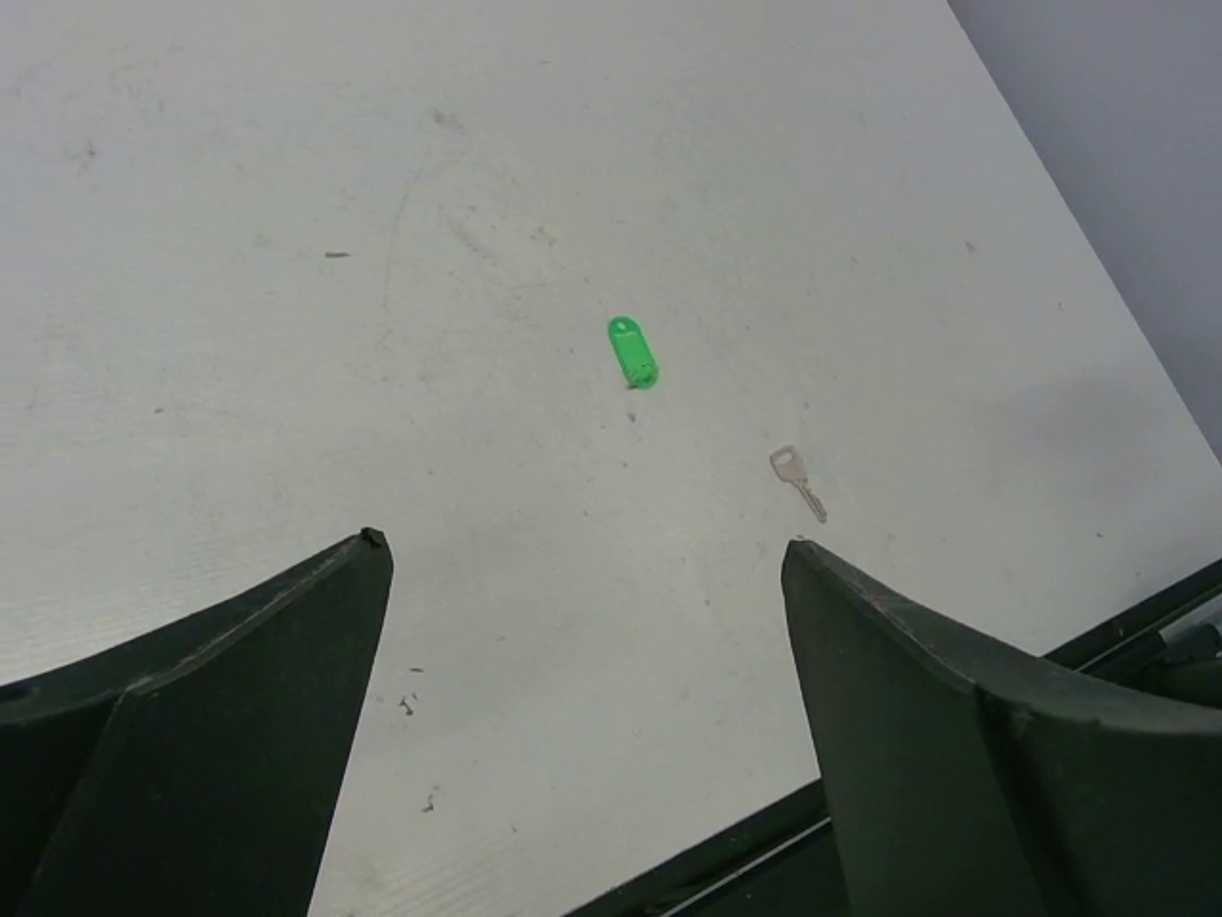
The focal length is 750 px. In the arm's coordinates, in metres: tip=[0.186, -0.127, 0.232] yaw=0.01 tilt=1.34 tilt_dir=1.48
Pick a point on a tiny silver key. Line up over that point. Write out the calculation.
Tiny silver key: at (787, 463)
Where the gripper would land: (400, 695)
Error right in the picture ≈ 0.217 m
Error up in the picture ≈ 0.156 m
Picture right, in the arm's axes = (cos(yaw), sin(yaw)) = (cos(0.01), sin(0.01)) = (1.000, 0.010)
Picture up, in the arm's axes = (-sin(yaw), cos(yaw)) = (-0.010, 1.000)
Move = error right × picture right + error up × picture up = 0.217 × (1.000, 0.010) + 0.156 × (-0.010, 1.000) = (0.215, 0.158) m
Target = tip + move = (0.186, -0.127) + (0.215, 0.158) = (0.401, 0.031) m
Distance to move = √(0.215² + 0.158²) = 0.267 m
Lined up to begin with (within 0.02 m)? 0.267 ≥ 0.02, so no
